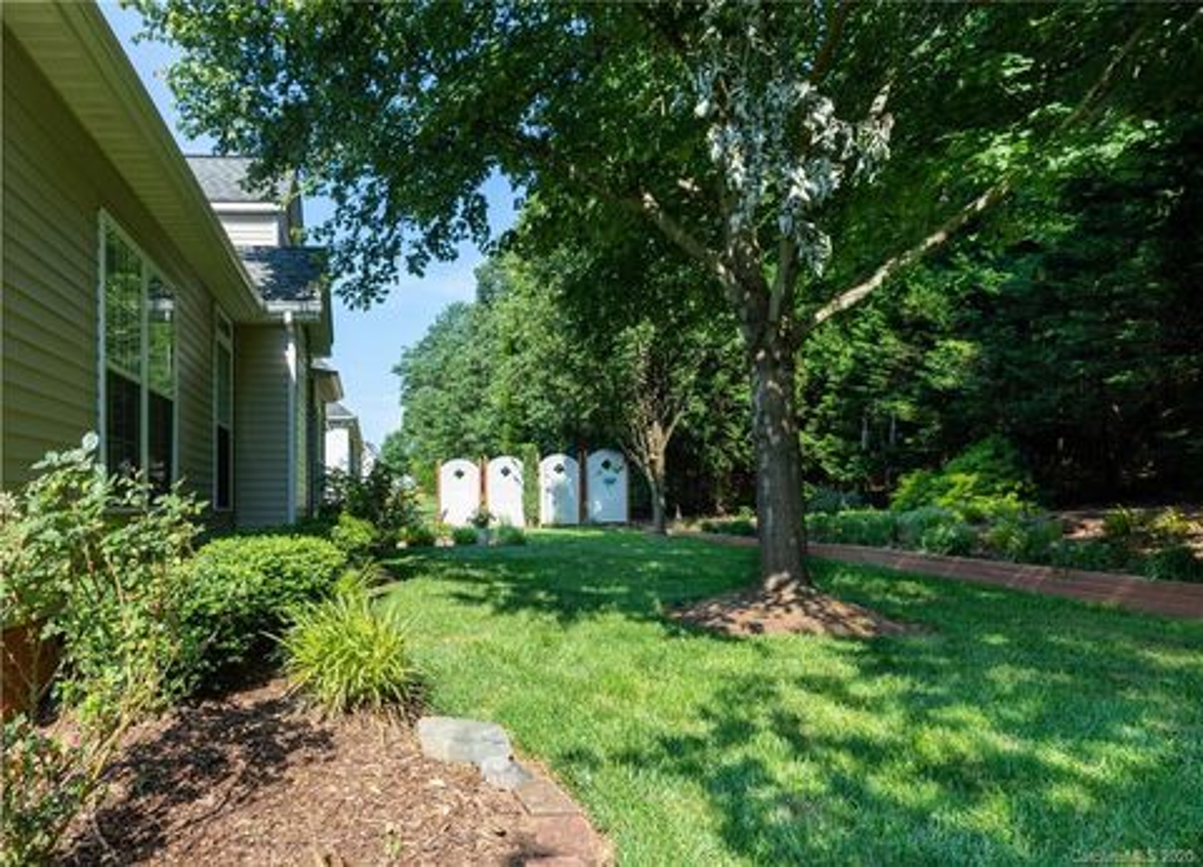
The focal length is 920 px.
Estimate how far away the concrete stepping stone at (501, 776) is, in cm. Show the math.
Endpoints: (478, 767), (530, 777)
Real size ≈ 19.8 cm
Size in pixels = √((530 - 478)² + (777 - 767)²) = 53 px
Depth = focal length × real size / size in pixels = 920 × 19.8 / 53 = 343.7 cm
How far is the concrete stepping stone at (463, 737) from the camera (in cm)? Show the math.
Endpoints: (416, 735), (511, 745)
Real size ≈ 38.6 cm
Size in pixels = √((511 - 416)² + (745 - 735)²) = 96 px
Depth = focal length × real size / size in pixels = 920 × 38.6 / 96 = 369.9 cm
